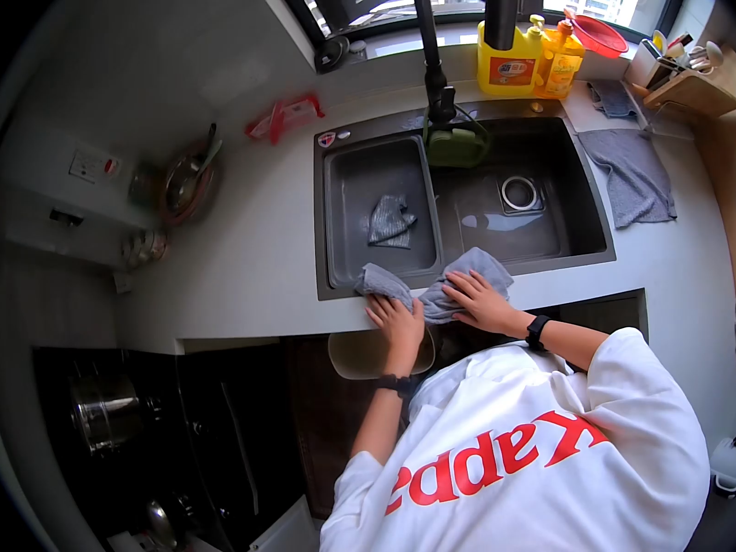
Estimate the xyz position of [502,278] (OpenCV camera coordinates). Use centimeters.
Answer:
(25.6, 0.4, 49.7)

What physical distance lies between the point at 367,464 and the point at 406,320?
0.26m

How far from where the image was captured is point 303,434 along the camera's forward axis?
4.356 feet

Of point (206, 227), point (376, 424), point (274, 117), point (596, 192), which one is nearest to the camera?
point (376, 424)

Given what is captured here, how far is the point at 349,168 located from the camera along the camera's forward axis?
2.382ft

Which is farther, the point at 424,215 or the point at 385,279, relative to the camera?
the point at 424,215

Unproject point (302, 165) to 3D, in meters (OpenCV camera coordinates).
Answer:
(-0.172, -0.285, 0.680)

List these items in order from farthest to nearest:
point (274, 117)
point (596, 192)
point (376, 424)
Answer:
point (274, 117) → point (596, 192) → point (376, 424)

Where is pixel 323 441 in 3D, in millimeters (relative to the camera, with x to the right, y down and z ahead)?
(-254, 907, 1361)

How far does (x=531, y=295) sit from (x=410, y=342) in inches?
9.97

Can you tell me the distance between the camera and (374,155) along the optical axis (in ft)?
2.35

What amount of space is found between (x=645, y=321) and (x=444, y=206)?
0.60 m

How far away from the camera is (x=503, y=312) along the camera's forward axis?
448mm

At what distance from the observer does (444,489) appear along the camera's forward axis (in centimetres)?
19.2

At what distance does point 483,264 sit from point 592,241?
0.28 m

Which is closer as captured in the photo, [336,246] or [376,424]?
[376,424]

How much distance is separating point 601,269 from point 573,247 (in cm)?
14.7

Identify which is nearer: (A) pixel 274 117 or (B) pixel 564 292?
(B) pixel 564 292

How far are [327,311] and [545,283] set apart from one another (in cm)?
45.4

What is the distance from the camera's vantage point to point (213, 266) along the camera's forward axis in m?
0.73

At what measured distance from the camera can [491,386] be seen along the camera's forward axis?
0.30 meters

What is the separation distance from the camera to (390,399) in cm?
41.9

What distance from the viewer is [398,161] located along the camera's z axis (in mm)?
701
